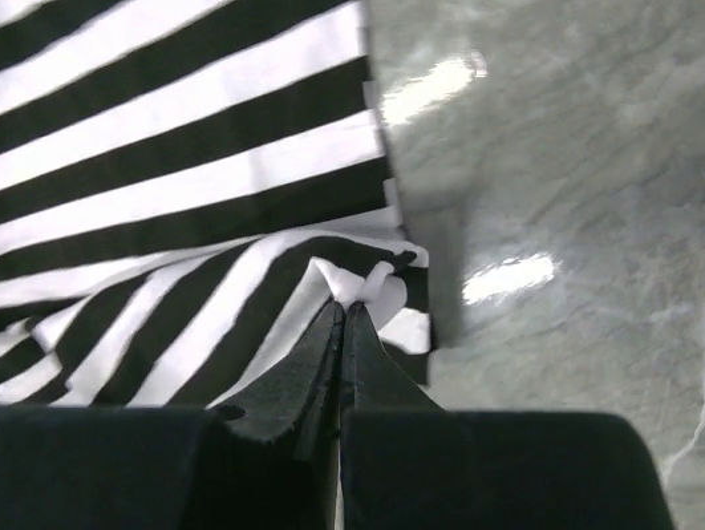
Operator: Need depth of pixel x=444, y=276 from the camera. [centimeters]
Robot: approx. 20.9 cm
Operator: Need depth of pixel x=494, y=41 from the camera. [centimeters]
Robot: approx. 16.9 cm
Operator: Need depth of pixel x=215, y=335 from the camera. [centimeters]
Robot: approx. 26.5 cm
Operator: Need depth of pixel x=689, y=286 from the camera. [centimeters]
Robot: approx. 16.8 cm
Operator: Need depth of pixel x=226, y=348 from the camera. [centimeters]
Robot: approx. 26.4 cm
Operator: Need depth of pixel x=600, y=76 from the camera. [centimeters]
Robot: approx. 15.8 cm
